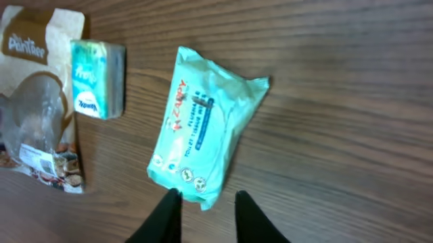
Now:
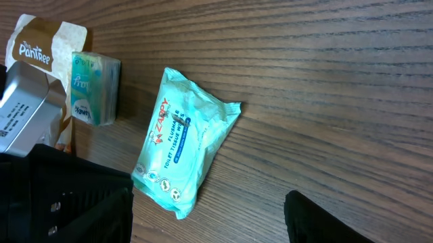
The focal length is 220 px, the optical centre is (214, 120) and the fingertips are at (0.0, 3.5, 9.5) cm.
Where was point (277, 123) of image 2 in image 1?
[307, 97]
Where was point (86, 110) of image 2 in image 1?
[91, 102]
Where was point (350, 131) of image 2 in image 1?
[390, 98]
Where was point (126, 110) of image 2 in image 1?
[135, 99]
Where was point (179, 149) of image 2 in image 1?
[201, 134]
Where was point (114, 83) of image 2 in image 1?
[120, 71]
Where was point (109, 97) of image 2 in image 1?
[115, 86]
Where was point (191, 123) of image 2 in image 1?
[215, 104]
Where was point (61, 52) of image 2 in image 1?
[57, 42]
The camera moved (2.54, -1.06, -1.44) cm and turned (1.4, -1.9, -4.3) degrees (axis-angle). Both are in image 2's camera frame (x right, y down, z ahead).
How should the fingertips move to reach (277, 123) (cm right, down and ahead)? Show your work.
Match in image 1: (307, 97)
Lens distortion: small
Without the rotation = (307, 97) rotated by (-1.4, 1.9, 4.3) degrees = (317, 110)
Shift in x = 317 − 277 = 40 px
Pixels from centre = 317 − 214 = 103 px
Depth = (focal length × move right − pixels from centre × move ahead) / shift = (220 × 2.54 − 103 × (-1.44)) / 40 = (558.8 − (-148.32)) / 40 = 707.12 / 40 = 17.7 cm
Right of the camera = (x − centre x) × depth / focal length = (277 − 214) × 17.7 / 220 = 5.1 cm
Down from the camera = (y − centre y) × depth / focal length = (123 − 120) × 17.7 / 220 = 0.2 cm
From the fingertips = (right, down, depth) − fingertips = (5.1, 0.2, 17.7) − (0.0, 3.5, 9.5) = (5.1, -3.3, 8.2) cm
Between the fingers? no
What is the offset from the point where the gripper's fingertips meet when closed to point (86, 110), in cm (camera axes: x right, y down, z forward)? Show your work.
Match in image 1: (91, 102)
Lens distortion: small
Without the rotation = (91, 102) rotated by (-1.4, 1.9, 4.3) degrees = (102, 99)
Shift in x = 102 − 86 = 16 px
Pixels from centre = 102 − 214 = -112 px
Depth = (focal length × move right − pixels from centre × move ahead) / shift = (220 × 2.54 − (-112) × (-1.44)) / 16 = (558.8 − 161.28) / 16 = 397.52 / 16 = 24.8 cm
Right of the camera = (x − centre x) × depth / focal length = (86 − 214) × 24.8 / 220 = -14.4 cm
Down from the camera = (y − centre y) × depth / focal length = (110 − 120) × 24.8 / 220 = -1.1 cm
From the fingertips = (right, down, depth) − fingertips = (-14.4, -1.1, 24.8) − (0.0, 3.5, 9.5) = (-14.4, -4.6, 15.3) cm
Between the fingers? no
